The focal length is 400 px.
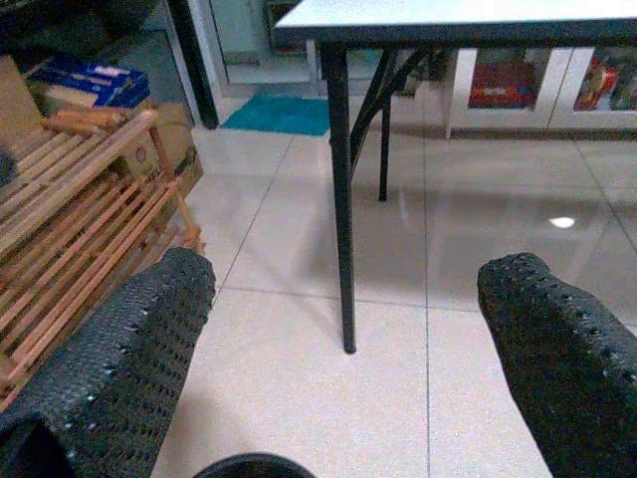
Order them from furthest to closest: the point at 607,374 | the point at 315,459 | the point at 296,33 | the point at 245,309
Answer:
the point at 245,309 > the point at 315,459 > the point at 296,33 > the point at 607,374

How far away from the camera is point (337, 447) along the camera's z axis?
0.785 m

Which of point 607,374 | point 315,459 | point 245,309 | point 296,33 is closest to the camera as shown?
point 607,374

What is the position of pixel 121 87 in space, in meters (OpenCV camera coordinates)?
(-0.550, -0.403, 1.137)

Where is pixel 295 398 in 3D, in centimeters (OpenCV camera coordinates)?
(-4.7, 36.0, 86.1)

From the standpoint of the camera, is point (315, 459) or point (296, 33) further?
point (315, 459)

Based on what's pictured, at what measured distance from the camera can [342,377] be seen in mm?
889

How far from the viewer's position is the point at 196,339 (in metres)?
0.088

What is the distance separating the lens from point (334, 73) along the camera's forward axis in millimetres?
525

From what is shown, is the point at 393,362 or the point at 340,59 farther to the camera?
the point at 393,362

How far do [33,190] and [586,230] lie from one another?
1363 mm

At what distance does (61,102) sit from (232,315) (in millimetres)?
716

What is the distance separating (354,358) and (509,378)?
871 mm

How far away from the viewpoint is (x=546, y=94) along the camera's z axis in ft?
4.580

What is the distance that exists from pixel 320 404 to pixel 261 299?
1.058 feet

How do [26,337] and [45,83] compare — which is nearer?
[26,337]

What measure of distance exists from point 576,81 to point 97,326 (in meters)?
1.660

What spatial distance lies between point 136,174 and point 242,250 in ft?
1.241

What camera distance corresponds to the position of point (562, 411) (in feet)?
0.234

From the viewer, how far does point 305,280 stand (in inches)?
43.12

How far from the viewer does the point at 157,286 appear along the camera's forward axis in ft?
0.258

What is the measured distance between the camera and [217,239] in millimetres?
1244

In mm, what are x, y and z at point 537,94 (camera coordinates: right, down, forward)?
(769, -474, 1401)
